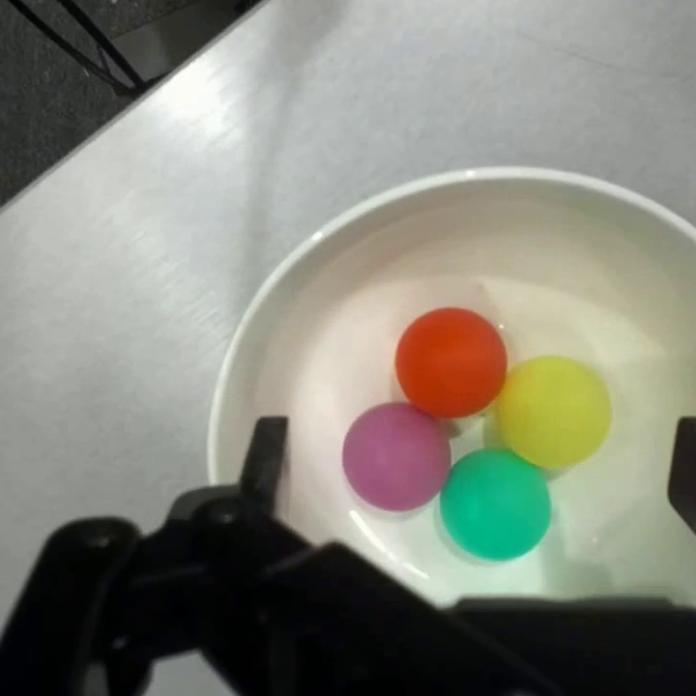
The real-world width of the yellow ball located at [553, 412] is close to 3.7 centimeters.
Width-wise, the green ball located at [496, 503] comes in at 3.7 centimeters.
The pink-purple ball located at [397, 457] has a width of 3.8 centimeters.
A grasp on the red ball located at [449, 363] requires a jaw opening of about 3.9 centimeters.
